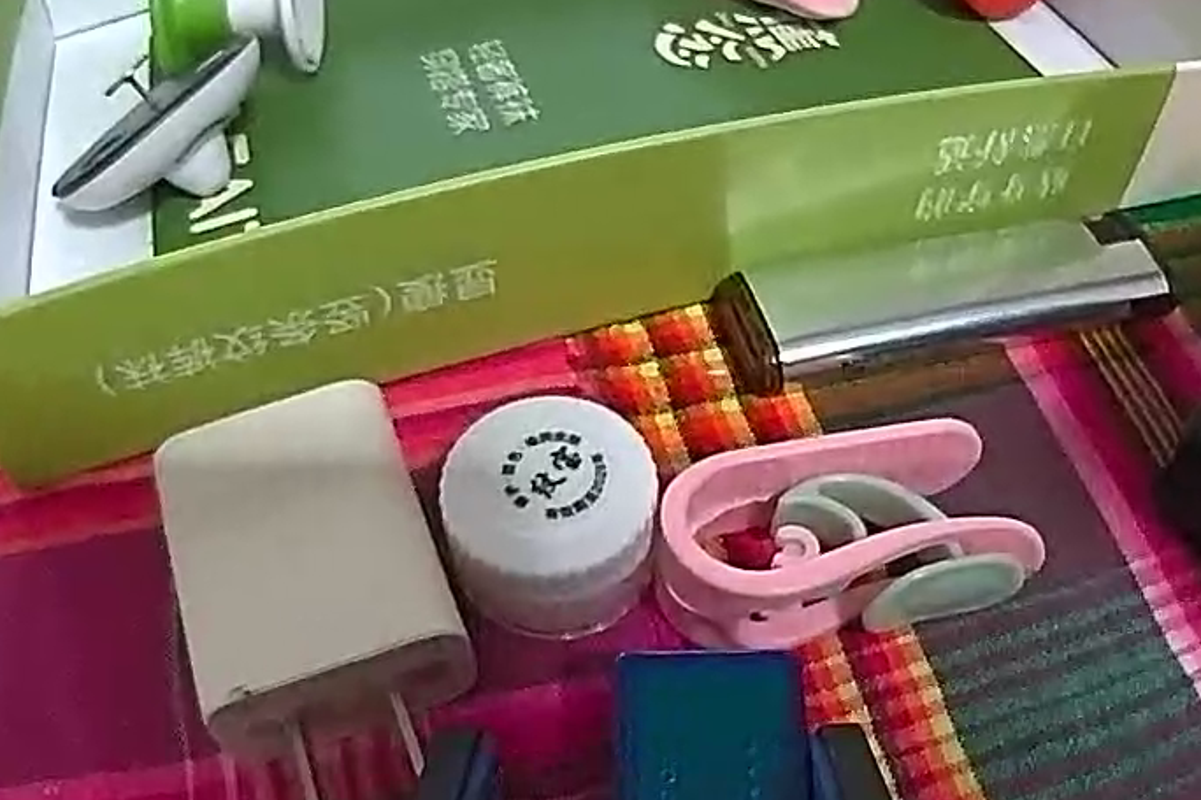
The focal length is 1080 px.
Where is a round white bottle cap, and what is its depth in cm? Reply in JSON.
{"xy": [548, 516], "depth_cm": 12.7}
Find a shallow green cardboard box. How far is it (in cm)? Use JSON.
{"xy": [364, 323], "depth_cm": 14.8}
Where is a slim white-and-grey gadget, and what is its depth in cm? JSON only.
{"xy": [162, 130], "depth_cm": 16.3}
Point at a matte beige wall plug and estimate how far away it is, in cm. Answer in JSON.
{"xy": [311, 569], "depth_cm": 12.1}
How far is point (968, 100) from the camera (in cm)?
15.2
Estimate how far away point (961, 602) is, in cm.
13.7
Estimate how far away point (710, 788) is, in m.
0.111
